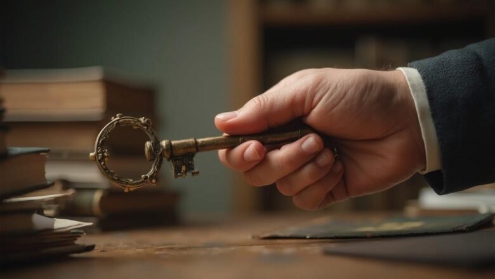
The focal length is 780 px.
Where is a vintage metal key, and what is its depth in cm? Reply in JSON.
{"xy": [173, 150], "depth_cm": 52.8}
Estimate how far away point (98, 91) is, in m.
0.689
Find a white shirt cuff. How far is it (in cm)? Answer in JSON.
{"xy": [424, 119], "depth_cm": 56.5}
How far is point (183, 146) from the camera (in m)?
0.531
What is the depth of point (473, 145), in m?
0.550
